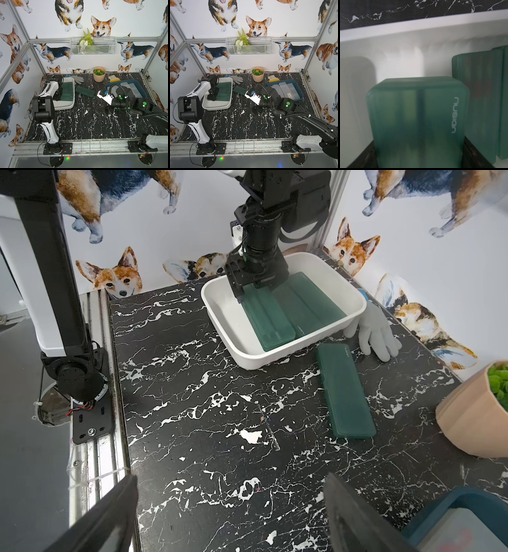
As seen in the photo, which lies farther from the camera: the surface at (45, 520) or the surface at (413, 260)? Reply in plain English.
The surface at (413, 260).
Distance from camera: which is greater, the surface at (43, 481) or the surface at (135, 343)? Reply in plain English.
The surface at (135, 343) is further away.
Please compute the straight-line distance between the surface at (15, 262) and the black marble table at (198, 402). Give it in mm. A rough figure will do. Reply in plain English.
My estimate is 321mm.
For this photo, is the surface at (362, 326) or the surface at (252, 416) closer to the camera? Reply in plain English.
The surface at (252, 416).
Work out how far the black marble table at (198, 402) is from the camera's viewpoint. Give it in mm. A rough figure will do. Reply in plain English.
Estimated at 430mm.
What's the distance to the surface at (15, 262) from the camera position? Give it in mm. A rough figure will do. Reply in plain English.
The depth is 185mm.
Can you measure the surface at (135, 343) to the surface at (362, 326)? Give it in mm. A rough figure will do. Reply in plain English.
Around 562mm.
